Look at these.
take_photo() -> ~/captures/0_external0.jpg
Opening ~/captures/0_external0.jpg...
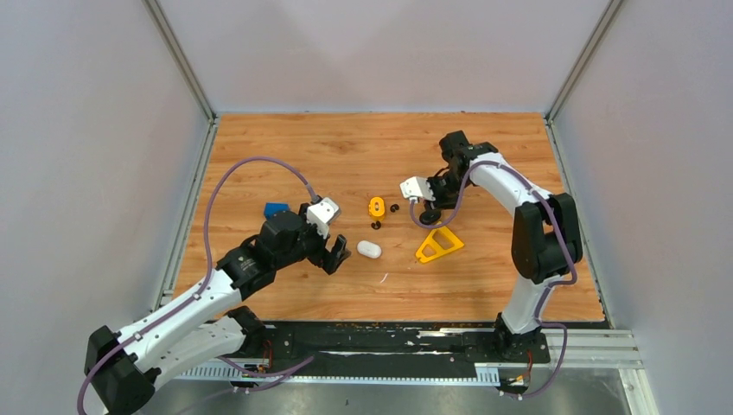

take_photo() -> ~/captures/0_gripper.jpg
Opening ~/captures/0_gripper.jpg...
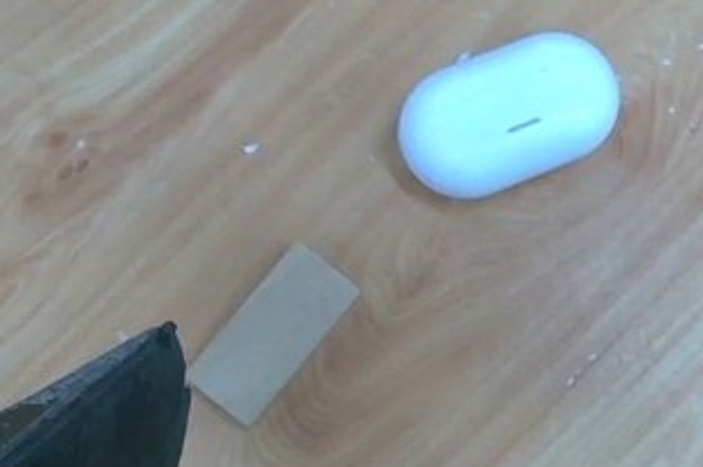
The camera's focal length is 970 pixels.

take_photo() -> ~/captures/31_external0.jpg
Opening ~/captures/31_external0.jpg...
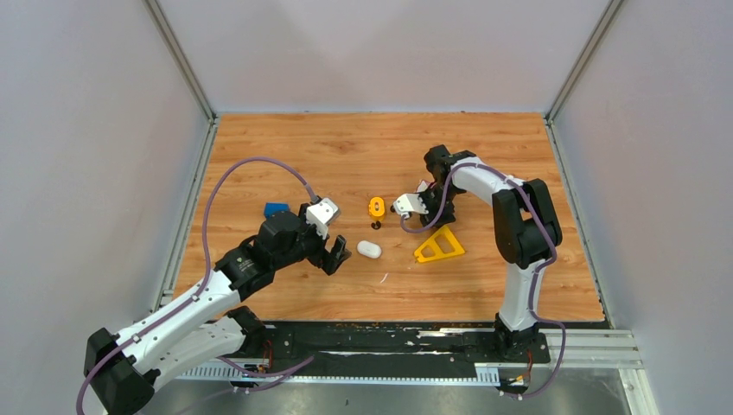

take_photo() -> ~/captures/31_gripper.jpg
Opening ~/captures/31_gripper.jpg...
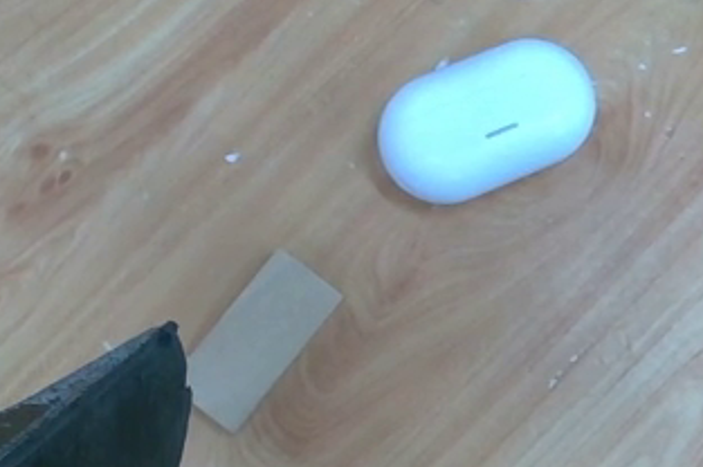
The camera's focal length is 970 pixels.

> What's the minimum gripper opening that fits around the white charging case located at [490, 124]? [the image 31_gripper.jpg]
Approx. 1.5 inches.
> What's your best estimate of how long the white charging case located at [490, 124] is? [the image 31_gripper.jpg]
Approx. 2.6 inches.
